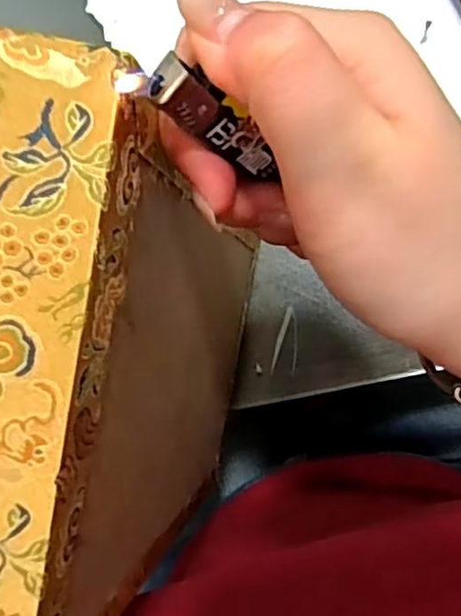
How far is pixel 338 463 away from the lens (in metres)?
0.484

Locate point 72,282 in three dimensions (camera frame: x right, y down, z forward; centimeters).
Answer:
(-3.6, -0.5, 15.4)

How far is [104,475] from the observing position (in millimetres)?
187

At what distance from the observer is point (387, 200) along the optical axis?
14.8 cm

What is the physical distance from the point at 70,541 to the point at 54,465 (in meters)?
0.028

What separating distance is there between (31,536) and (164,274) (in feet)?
0.311

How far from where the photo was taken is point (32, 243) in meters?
0.156

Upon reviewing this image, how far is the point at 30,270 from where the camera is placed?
0.511 feet

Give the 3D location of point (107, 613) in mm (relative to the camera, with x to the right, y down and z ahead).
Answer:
(-42, 105, 214)

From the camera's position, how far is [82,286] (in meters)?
0.154

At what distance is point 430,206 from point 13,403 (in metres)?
0.112

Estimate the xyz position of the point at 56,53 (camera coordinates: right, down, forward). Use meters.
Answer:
(-0.039, -0.058, 0.155)

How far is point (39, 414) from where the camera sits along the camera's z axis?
15.5 cm

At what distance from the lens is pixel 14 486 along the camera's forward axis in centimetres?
15.5

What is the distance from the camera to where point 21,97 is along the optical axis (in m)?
0.156
